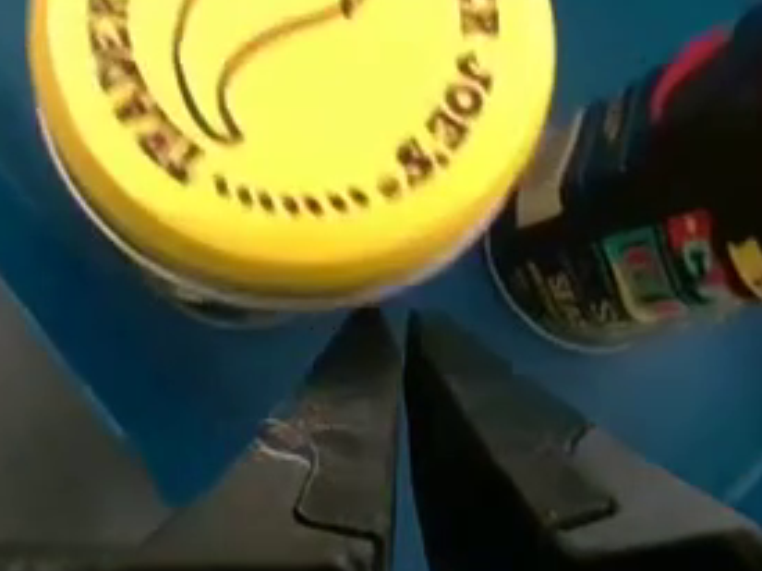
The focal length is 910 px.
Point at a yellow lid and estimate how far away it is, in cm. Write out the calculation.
Pixel: (295, 51)
Opposite edges: (29, 44), (552, 44)
Apparent size = 552 − 29 = 523 px
Physical size ≈ 4.7 cm
Distance = focal length × physical size ÷ apparent size = 910 × 4.7 ÷ 523 = 8.2 cm
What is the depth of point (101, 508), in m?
0.174
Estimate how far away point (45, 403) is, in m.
0.176
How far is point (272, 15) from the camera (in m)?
0.081
